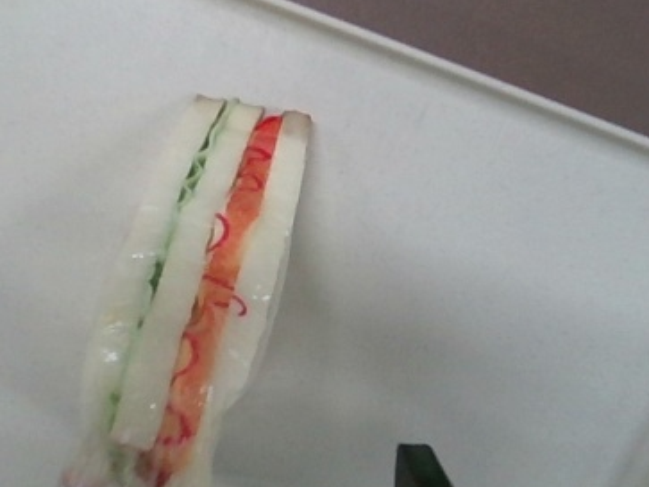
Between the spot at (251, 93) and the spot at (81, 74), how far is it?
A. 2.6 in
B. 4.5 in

A.

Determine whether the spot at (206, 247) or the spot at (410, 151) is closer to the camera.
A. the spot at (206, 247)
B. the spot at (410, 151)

A.

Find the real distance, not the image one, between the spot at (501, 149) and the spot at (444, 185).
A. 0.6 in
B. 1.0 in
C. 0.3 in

B.

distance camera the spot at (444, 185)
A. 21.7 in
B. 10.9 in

B.

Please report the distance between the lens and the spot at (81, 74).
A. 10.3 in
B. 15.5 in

A.

